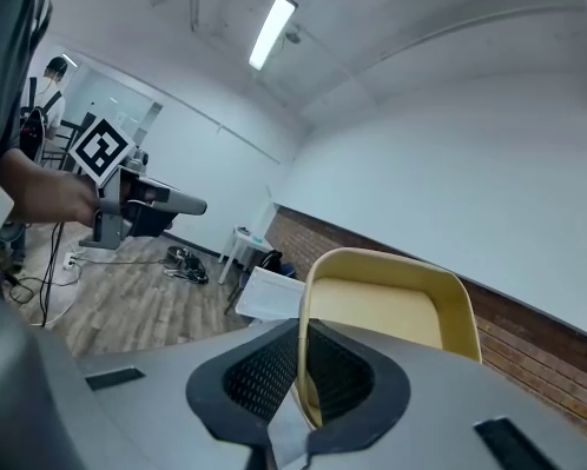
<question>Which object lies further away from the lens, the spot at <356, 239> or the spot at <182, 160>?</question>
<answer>spot at <182, 160></answer>
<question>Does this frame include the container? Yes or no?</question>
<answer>Yes.</answer>
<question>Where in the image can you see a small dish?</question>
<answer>No small dish visible.</answer>
